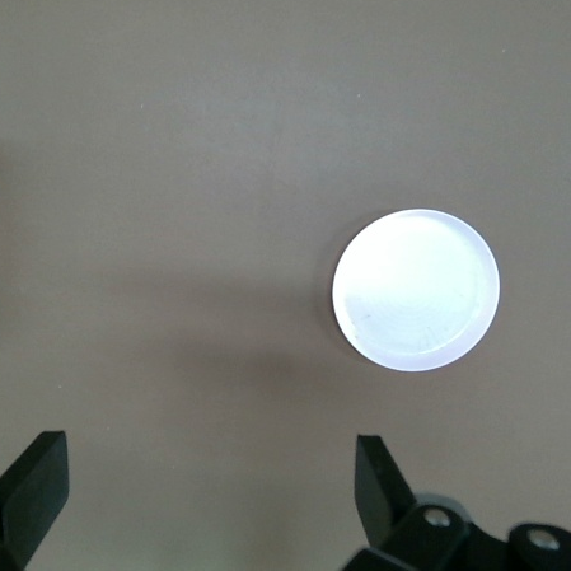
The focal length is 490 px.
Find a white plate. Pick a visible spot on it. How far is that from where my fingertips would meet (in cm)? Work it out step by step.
Where the fingertips would meet: at (216, 447), depth: about 16.4 cm
White plate: at (417, 290), depth: about 56.4 cm
Ahead = object depth - fingertip depth = 56.4 - 16.4 = 40.0 cm
Right of the fingertips: about 20.5 cm
Down from the fingertips: about -3.4 cm
Distance = sqrt(ahead^2 + right^2 + down^2) = sqrt(40.0^2 + 20.5^2 + (-3.4)^2) = 45.1 cm
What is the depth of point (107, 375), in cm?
59.8
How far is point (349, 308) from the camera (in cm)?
56.6
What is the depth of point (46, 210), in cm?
57.1
